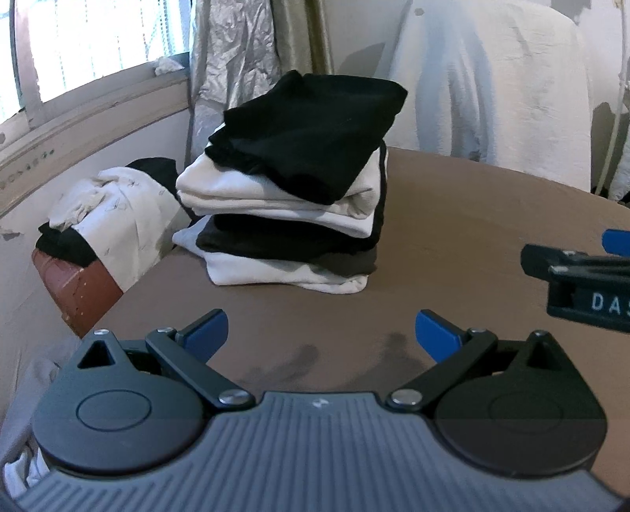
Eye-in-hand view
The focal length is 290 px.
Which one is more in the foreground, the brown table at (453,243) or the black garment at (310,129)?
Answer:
black garment
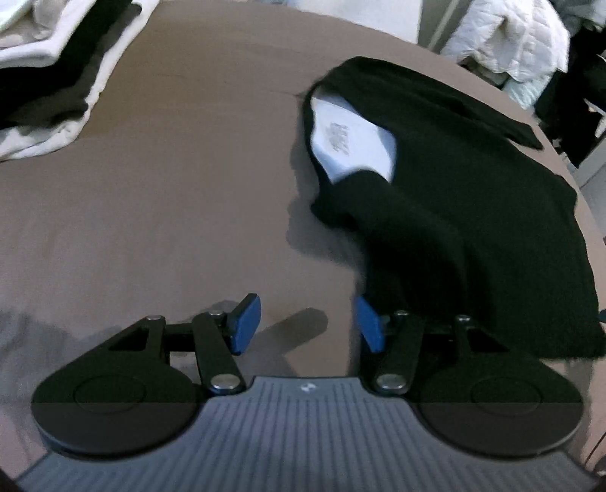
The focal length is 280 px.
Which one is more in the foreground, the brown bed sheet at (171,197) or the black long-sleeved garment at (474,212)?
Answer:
brown bed sheet
